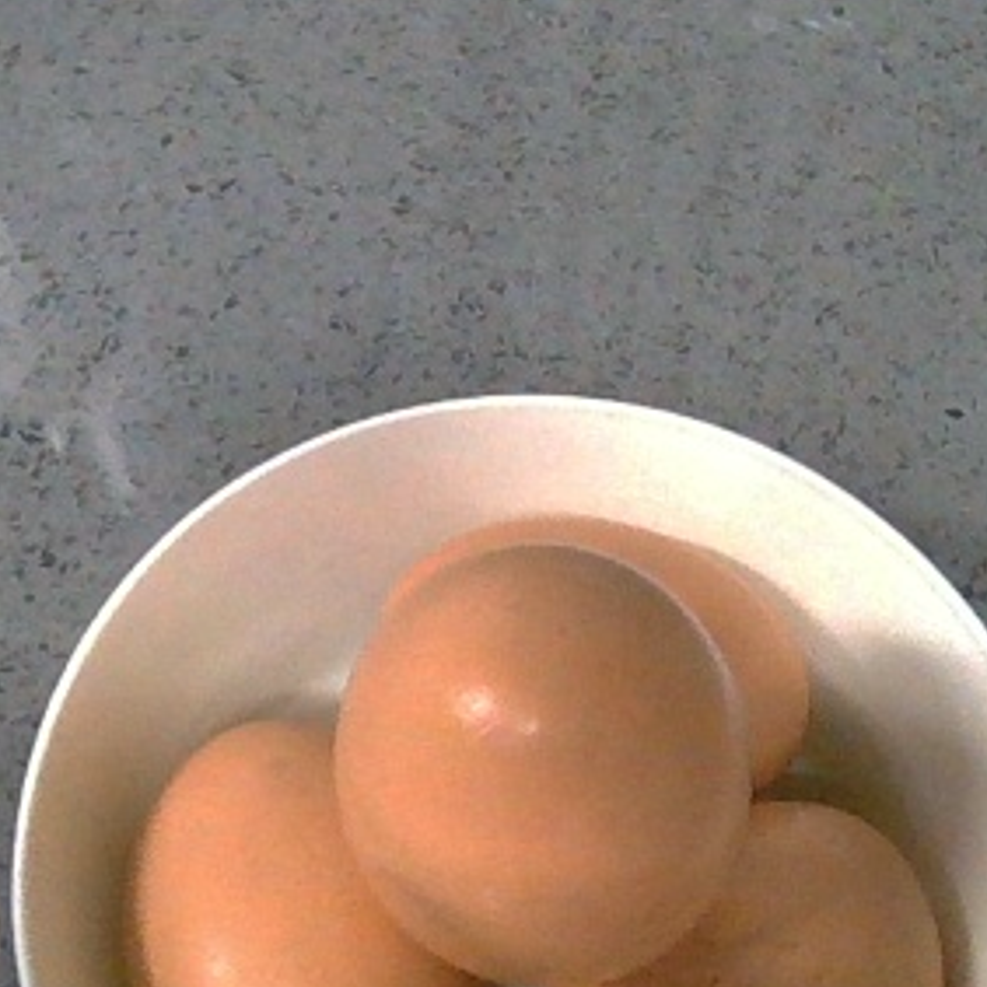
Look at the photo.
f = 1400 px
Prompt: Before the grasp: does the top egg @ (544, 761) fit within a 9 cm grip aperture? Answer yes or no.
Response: yes

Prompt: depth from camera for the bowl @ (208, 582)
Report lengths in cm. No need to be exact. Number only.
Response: 17

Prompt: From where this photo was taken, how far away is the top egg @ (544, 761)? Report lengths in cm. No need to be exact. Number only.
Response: 12

